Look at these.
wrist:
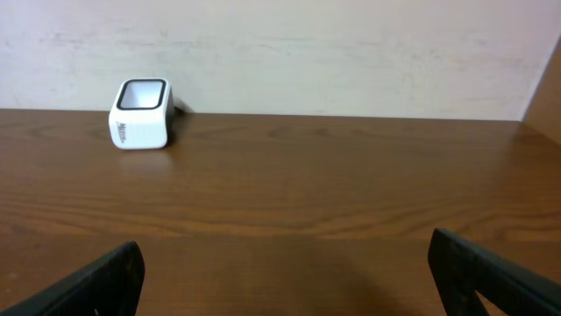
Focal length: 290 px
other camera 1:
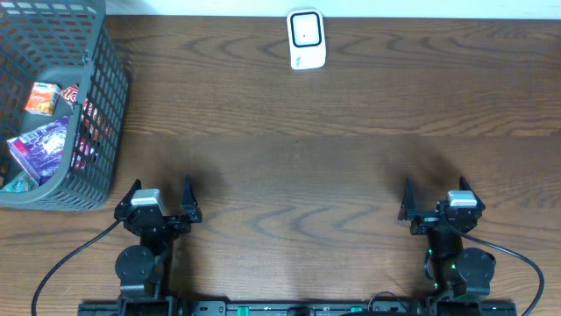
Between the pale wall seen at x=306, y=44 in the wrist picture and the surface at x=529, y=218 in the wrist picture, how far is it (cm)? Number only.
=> 43.8
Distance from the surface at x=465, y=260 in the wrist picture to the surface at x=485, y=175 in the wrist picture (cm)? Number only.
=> 46.9
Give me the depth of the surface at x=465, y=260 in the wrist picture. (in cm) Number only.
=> 7.7
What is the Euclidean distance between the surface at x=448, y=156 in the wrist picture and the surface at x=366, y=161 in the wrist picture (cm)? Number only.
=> 15.6
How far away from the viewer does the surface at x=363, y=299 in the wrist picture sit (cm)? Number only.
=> 26.3
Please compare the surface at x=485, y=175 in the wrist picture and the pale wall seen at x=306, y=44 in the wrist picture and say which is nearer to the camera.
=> surface at x=485, y=175 in the wrist picture
